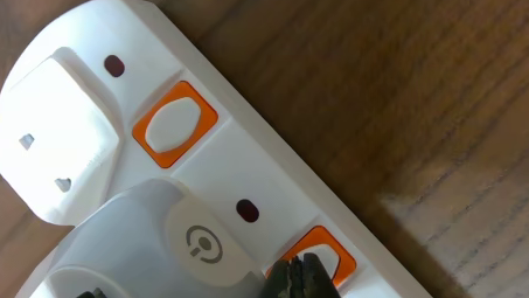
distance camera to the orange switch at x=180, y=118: 4 inches
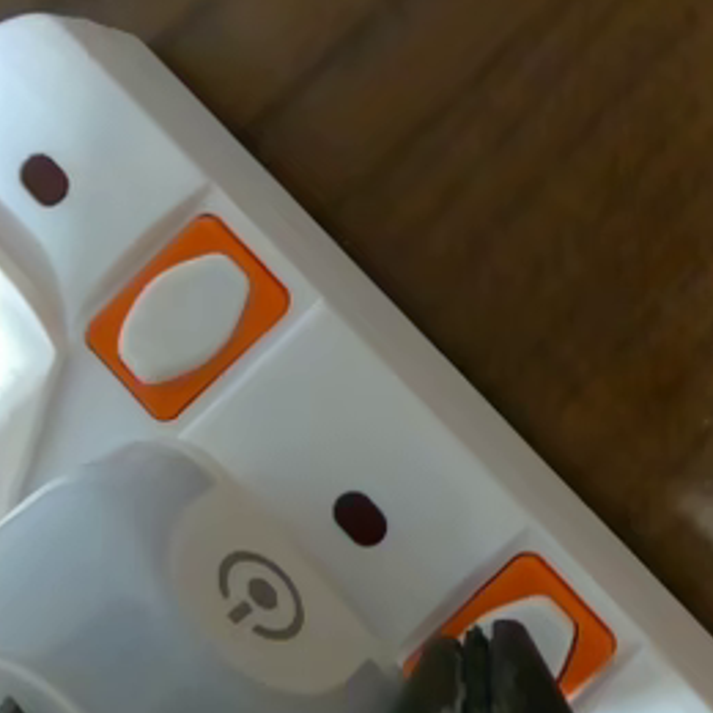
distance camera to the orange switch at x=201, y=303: 4 inches
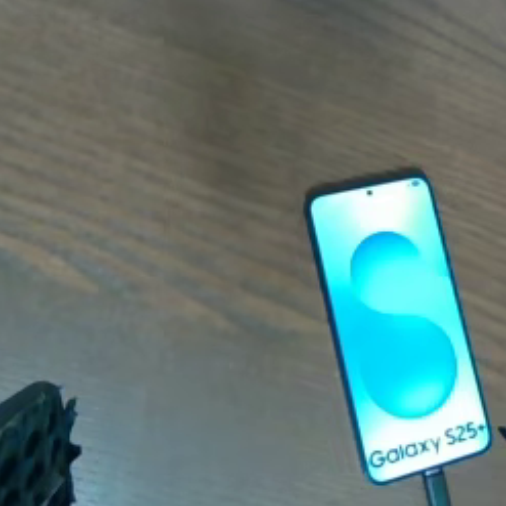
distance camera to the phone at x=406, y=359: 14 inches
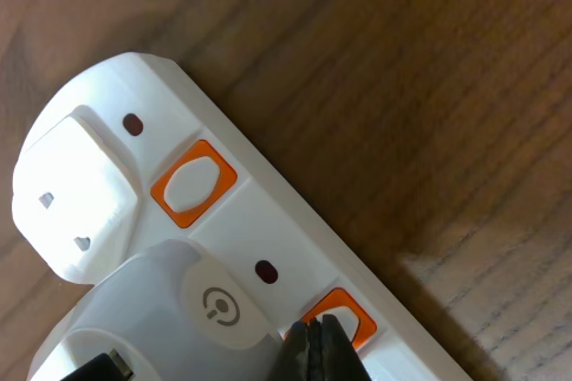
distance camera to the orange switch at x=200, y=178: 4 inches
